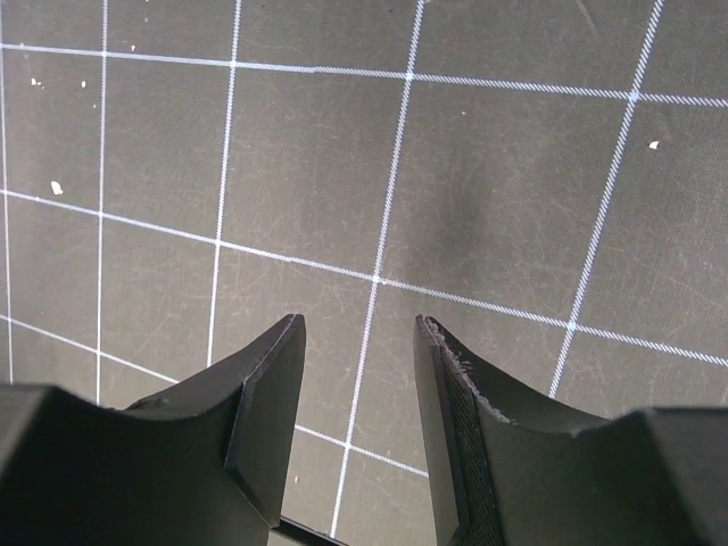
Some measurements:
Of the two, the surface at column 420, row 69 and the surface at column 91, row 88, the one nearest the camera is the surface at column 420, row 69.
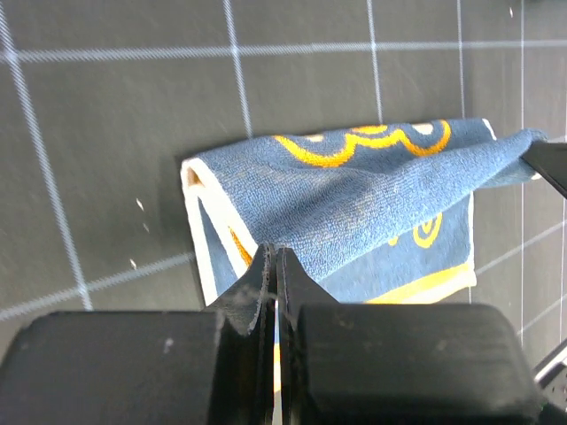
Of the two, the surface at column 329, row 128 and the surface at column 448, row 33, the one nearest the camera is the surface at column 329, row 128.
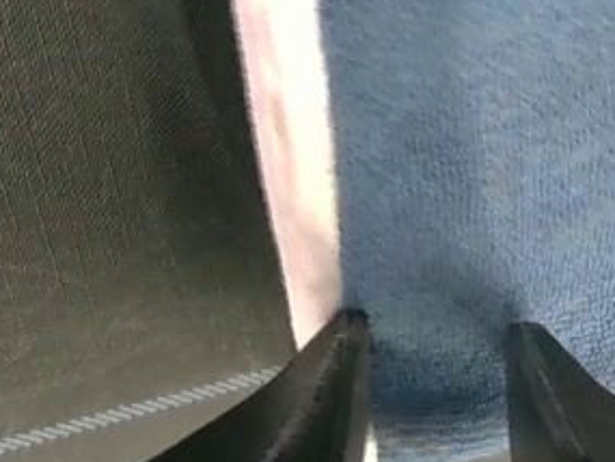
Of the two, the surface at column 210, row 39 and the surface at column 33, row 398, the one nearest the camera is the surface at column 210, row 39.
